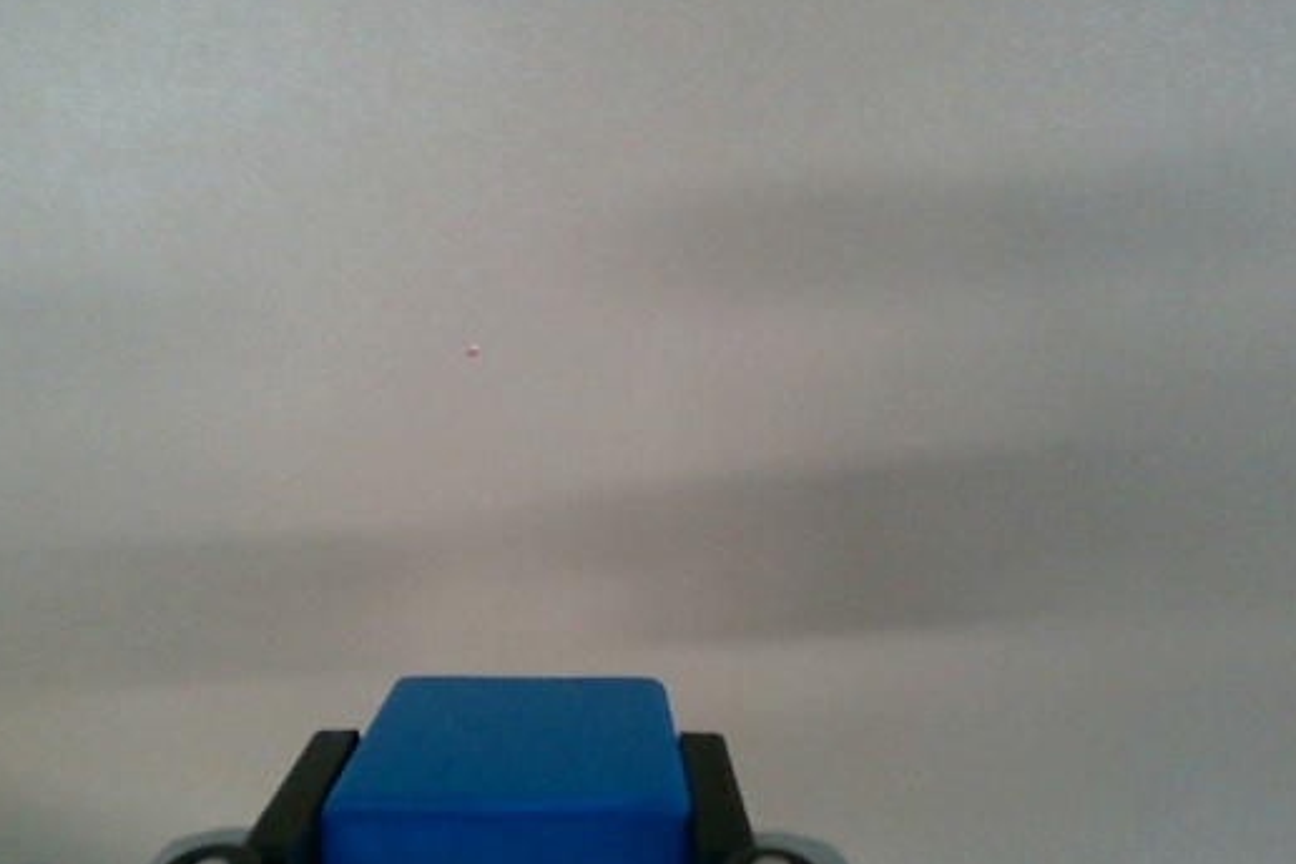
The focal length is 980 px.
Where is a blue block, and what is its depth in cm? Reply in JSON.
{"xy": [508, 817], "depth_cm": 12.5}
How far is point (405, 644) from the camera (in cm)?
33.6
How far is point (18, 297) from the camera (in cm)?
30.4
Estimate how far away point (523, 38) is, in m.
0.278
